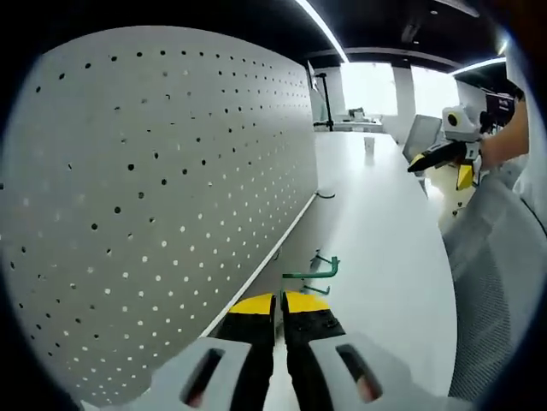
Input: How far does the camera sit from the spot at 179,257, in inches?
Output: 6.5 in
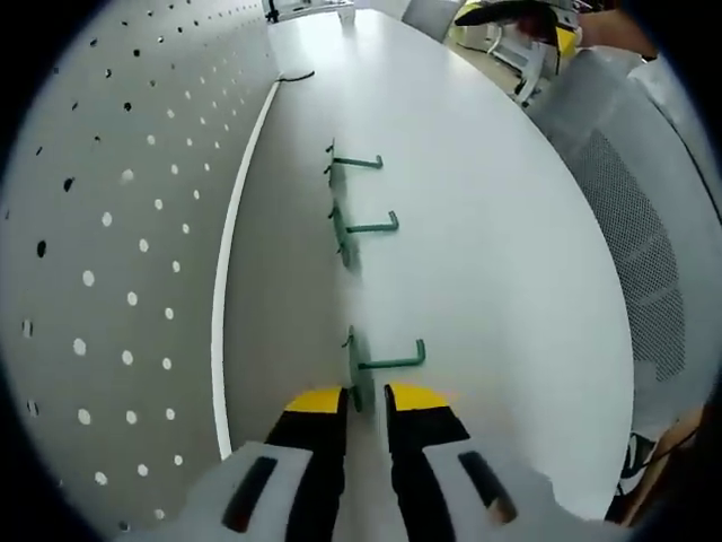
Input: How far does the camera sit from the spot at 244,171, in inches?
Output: 7.2 in
